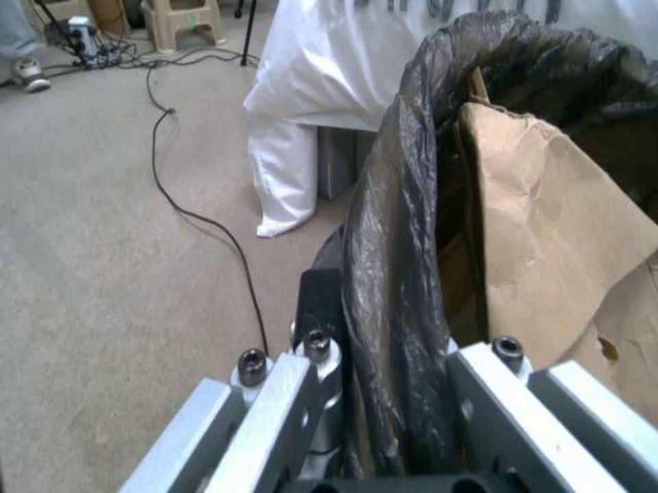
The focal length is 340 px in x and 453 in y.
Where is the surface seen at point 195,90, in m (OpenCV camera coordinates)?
(-0.598, -0.535, 1.480)

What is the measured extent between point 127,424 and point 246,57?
5.242 feet

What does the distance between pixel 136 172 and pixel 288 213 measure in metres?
0.54

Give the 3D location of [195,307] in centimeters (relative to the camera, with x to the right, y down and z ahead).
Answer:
(-28.4, 9.0, 70.6)

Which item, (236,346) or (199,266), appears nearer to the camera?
(236,346)

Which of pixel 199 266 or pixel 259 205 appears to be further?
pixel 259 205

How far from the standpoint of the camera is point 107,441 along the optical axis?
525mm

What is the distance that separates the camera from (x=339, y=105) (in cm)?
74.3

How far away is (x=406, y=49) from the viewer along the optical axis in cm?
62.7

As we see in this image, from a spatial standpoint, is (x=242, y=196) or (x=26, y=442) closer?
(x=26, y=442)

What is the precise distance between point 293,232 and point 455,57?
0.74 meters

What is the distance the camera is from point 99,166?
3.460 feet

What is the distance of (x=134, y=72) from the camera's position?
1.61 m

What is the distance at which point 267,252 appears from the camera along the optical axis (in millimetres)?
819

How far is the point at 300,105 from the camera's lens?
0.76 meters

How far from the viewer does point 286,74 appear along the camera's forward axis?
2.425ft

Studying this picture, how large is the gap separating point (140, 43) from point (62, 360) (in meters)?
1.76

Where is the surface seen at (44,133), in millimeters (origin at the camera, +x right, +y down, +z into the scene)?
(-1026, -319, 1191)

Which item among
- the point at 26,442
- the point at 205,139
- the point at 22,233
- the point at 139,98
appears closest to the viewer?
the point at 26,442

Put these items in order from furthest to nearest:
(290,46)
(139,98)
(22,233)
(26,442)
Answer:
1. (139,98)
2. (22,233)
3. (290,46)
4. (26,442)

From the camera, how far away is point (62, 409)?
557 millimetres

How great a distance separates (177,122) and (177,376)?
0.90m

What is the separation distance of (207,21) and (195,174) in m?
1.19
